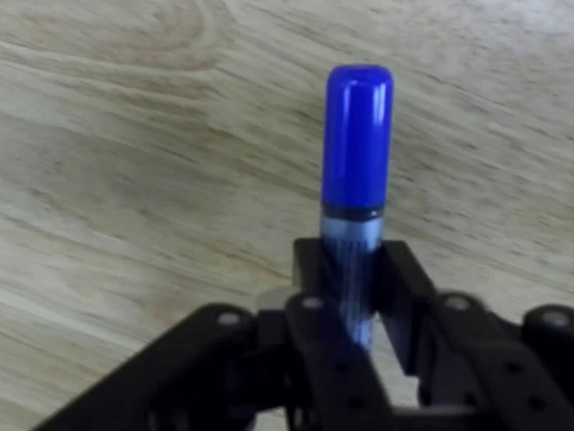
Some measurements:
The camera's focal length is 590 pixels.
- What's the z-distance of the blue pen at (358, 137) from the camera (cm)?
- Looks like 15.7 cm.
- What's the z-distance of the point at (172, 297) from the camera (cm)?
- Looks like 24.0 cm.
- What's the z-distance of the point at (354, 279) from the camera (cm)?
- Looks like 16.6 cm.
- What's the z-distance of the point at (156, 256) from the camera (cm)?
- Looks like 23.4 cm.
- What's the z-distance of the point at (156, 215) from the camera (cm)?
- Looks like 22.8 cm.
